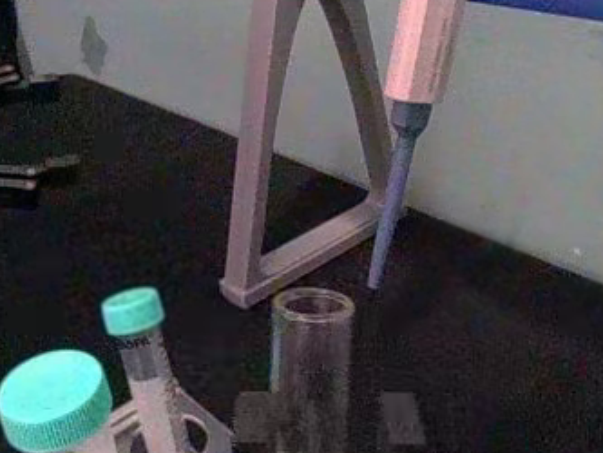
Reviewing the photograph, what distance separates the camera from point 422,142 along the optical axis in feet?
1.764

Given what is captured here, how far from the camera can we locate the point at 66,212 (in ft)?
1.955

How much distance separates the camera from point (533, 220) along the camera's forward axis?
49.5 cm

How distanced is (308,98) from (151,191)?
0.522ft

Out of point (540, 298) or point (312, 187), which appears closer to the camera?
point (540, 298)

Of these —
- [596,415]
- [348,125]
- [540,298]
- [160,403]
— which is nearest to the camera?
[160,403]

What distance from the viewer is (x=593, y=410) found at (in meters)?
0.375

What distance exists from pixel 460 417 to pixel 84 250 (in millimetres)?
310

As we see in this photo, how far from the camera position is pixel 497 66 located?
46.6 cm

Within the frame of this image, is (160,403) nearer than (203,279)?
Yes

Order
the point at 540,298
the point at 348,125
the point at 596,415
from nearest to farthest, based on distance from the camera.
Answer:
1. the point at 596,415
2. the point at 540,298
3. the point at 348,125

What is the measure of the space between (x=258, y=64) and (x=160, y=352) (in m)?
0.204

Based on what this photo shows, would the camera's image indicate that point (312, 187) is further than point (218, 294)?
Yes

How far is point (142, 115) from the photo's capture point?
2.560 ft

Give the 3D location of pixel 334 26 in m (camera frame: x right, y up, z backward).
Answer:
(0.021, 0.129, -0.453)

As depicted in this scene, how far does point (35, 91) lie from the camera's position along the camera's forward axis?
0.445 meters

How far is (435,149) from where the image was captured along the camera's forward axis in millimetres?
532

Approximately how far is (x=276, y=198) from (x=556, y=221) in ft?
0.739

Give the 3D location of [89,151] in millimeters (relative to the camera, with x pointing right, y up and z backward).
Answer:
(-210, 75, -701)

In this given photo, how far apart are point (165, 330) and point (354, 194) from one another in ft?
0.697

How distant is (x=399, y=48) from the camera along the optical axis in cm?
30.9

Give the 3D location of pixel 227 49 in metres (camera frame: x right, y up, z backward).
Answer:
(-0.071, 0.170, -0.675)

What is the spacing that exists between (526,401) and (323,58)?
1.060 ft
